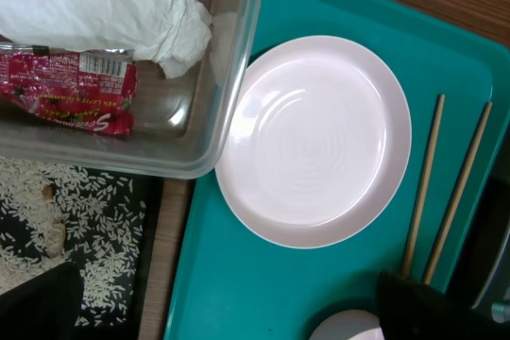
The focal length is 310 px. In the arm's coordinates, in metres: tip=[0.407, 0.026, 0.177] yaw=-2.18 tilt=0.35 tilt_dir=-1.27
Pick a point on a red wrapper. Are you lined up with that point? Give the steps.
Red wrapper: at (71, 86)
Spot straight below the gripper: (184, 173)
Offset right in the image ≈ -0.083 m
Offset up in the image ≈ 0.071 m
Image right, in the arm's axes = (cos(yaw), sin(yaw)) = (cos(-2.18), sin(-2.18)) = (-0.572, -0.820)
Image up, in the arm's axes = (-sin(yaw), cos(yaw)) = (0.820, -0.572)
Move = offset right · image right + offset up · image up = -0.083 · (-0.572, -0.820) + 0.071 · (0.820, -0.572) = (0.106, 0.027) m
Target = tip + move = (0.407, 0.026) + (0.106, 0.027) = (0.513, 0.053) m
Length of the move = √(0.106² + 0.027²) = 0.109 m
Lined up (within 0.02 m)? 0.109 ≥ 0.02, so no
